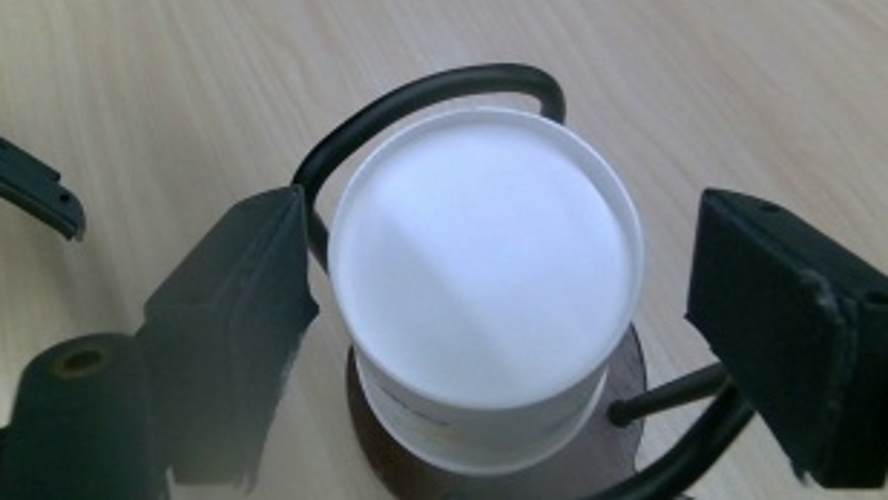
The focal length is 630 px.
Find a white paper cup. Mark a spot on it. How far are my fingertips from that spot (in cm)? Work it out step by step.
Where the fingertips would meet: at (493, 225), depth ≈ 11.2 cm
White paper cup: at (484, 254), depth ≈ 11.4 cm
Ahead = object depth − fingertip depth = 11.4 − 11.2 = 0.2 cm
Right of the fingertips ≈ -0.2 cm
Down from the fingertips ≈ 0.5 cm
Total distance = √(ahead² + right² + down²) = √(0.2² + (-0.2)² + 0.5²) = 0.6 cm
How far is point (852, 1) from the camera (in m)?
0.297
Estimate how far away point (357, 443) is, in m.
0.226
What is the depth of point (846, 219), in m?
0.253
